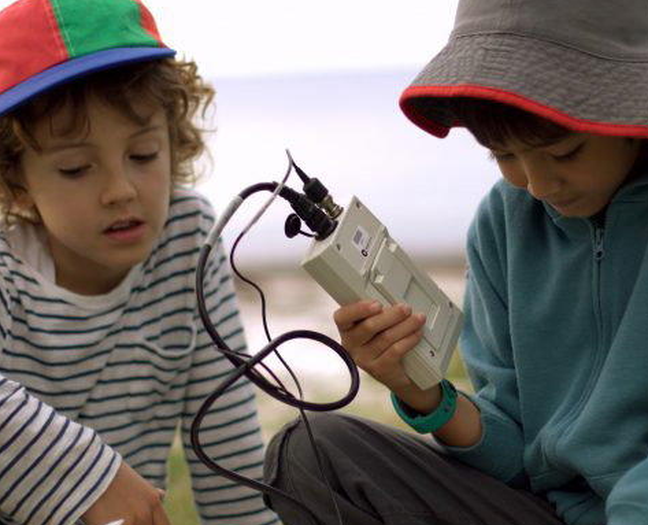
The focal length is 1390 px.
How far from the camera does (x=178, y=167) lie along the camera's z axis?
87.6 inches

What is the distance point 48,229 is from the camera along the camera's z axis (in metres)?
2.02

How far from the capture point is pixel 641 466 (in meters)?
1.48

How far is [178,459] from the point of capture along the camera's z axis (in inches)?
137

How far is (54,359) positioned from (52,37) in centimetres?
45

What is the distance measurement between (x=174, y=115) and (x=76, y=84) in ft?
0.70

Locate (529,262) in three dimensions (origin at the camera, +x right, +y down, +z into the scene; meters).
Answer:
(0.27, 0.00, 1.83)

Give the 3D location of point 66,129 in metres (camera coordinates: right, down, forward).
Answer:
(-0.36, -0.18, 1.92)

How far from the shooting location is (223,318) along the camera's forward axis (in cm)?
214

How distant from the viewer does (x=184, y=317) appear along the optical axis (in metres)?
2.11

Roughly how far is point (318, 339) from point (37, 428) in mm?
357

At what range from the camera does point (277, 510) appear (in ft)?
5.92

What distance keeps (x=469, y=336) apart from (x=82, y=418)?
0.57m

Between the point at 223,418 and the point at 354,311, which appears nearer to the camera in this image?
the point at 354,311

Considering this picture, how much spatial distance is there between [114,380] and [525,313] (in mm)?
626

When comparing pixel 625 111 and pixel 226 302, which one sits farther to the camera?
pixel 226 302

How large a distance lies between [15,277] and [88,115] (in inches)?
10.1

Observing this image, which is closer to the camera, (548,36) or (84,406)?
(548,36)

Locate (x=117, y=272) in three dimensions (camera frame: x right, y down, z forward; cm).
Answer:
(-31, 1, 209)

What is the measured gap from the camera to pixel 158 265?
2122 millimetres

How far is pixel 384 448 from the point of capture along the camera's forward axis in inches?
70.1
